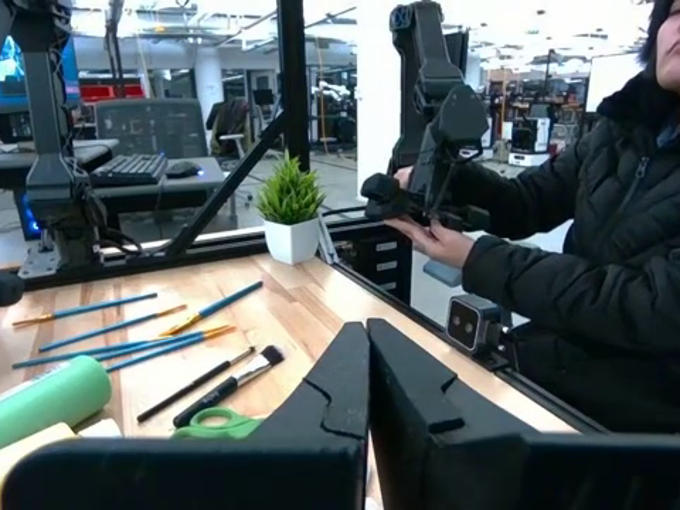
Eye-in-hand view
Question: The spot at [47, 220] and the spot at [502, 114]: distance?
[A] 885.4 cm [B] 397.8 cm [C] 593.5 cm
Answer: B

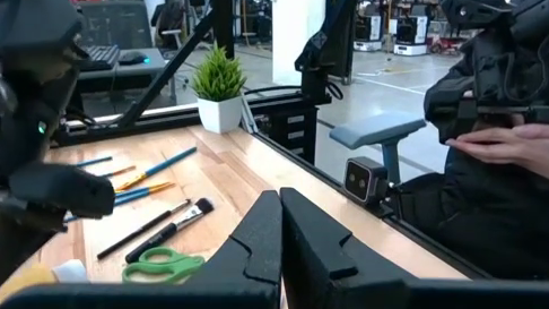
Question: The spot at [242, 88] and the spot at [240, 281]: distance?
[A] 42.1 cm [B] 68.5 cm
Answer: B

